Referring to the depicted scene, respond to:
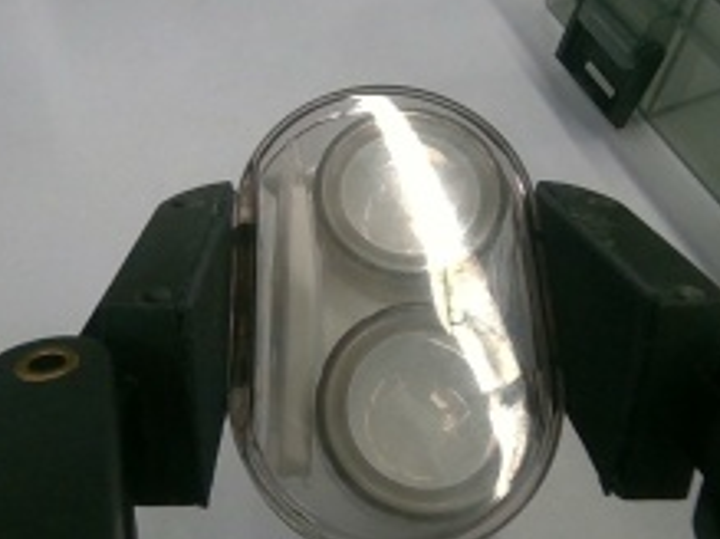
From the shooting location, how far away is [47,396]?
0.065 m

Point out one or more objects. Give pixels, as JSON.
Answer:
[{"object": "clear oval case", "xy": [386, 330]}]

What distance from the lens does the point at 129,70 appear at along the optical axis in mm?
193

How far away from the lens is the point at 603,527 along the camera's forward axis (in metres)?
0.133

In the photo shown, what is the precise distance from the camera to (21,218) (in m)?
0.168

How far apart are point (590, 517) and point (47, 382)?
0.104 metres

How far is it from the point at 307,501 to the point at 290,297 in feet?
0.080

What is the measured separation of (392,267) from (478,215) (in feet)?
0.045

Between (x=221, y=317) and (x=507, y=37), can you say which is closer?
(x=221, y=317)

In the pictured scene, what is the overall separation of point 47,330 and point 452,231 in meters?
0.105

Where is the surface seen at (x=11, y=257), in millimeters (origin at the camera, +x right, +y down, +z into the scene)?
(-81, -3, 163)

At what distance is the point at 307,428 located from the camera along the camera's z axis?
0.086m

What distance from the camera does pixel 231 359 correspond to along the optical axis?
9.1cm

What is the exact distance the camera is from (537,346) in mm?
90

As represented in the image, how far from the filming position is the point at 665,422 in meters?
0.078

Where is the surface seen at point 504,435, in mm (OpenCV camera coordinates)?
(17, 20, 85)

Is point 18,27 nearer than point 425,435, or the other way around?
point 425,435

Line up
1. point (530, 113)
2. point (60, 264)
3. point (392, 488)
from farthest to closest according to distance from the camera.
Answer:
point (530, 113) → point (60, 264) → point (392, 488)
